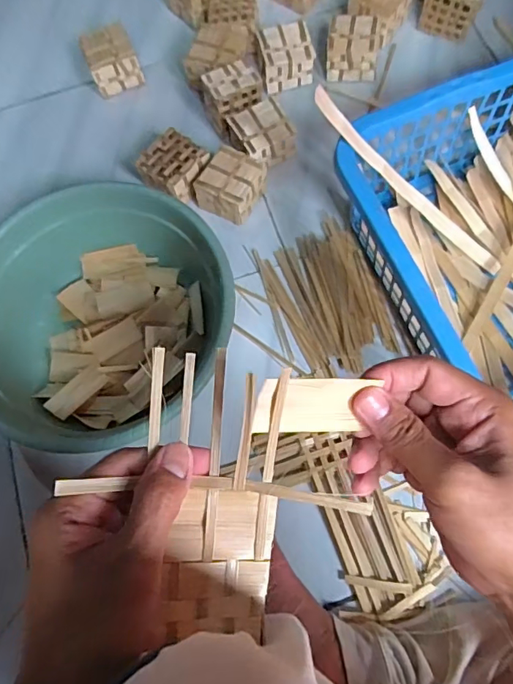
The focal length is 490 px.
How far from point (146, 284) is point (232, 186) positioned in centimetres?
16.3

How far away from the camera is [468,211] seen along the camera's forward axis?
0.61 meters

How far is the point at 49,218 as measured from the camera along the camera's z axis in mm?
562

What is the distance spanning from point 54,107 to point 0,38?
0.16 m

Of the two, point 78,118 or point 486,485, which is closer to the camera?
point 486,485

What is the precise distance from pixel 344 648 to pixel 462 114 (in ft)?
1.92

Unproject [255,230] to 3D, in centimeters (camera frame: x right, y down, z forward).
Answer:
(-0.1, -14.9, 64.8)

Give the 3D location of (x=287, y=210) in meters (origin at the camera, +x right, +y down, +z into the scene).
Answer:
(0.042, -0.178, 0.656)

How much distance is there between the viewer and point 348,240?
0.63 m

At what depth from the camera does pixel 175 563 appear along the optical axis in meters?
0.24

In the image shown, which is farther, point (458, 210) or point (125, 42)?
point (125, 42)

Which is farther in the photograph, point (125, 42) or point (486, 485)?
point (125, 42)

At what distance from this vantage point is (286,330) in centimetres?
60.5

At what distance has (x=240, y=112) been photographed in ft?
2.12

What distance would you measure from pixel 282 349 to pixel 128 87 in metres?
0.46

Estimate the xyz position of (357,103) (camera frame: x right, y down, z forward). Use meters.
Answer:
(0.149, -0.352, 0.716)

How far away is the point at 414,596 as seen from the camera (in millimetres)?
509

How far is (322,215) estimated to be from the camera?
2.111ft

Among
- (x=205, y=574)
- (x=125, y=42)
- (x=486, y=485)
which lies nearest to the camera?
(x=486, y=485)

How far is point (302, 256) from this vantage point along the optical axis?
628 mm

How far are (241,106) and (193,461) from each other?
54.6 centimetres

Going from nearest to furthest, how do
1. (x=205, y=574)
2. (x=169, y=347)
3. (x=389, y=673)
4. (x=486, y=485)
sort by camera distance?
(x=486, y=485) < (x=205, y=574) < (x=389, y=673) < (x=169, y=347)

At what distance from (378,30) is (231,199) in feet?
1.14
